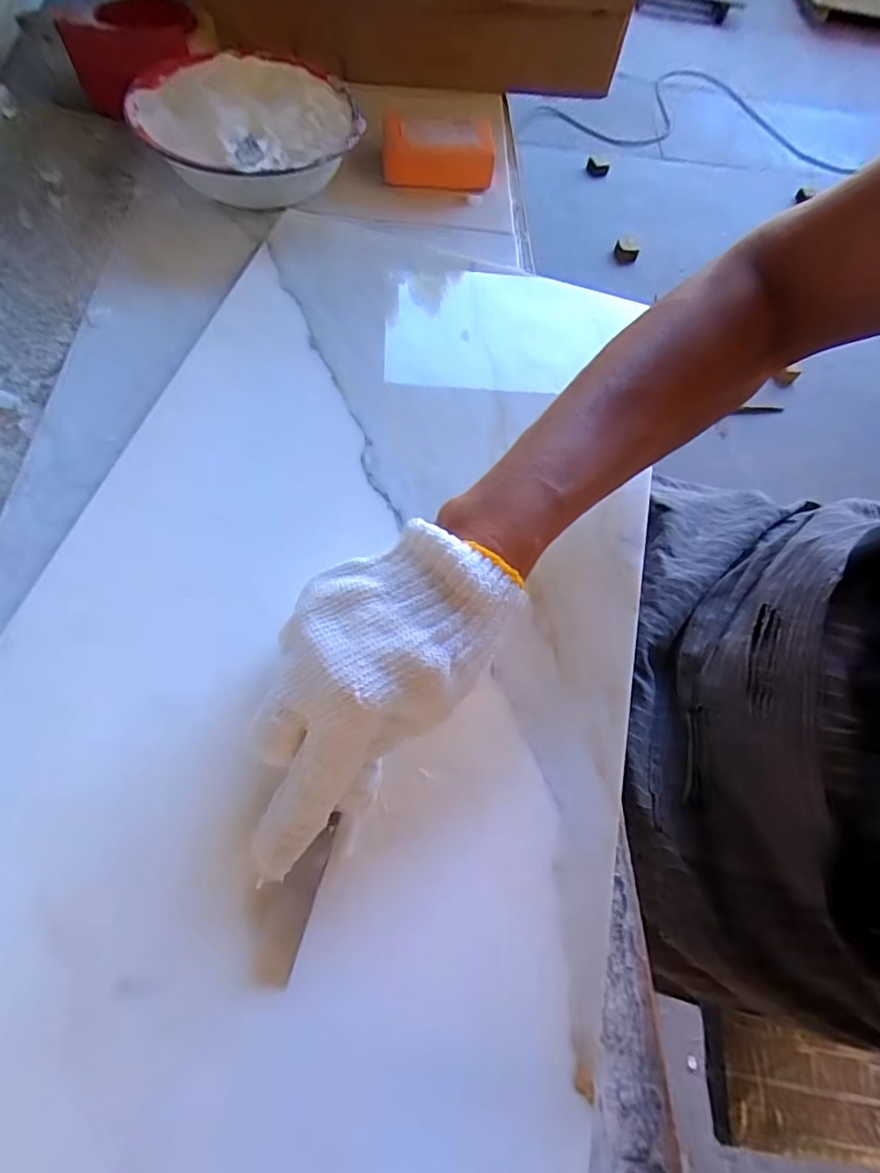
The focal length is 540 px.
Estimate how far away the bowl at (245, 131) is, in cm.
41.5
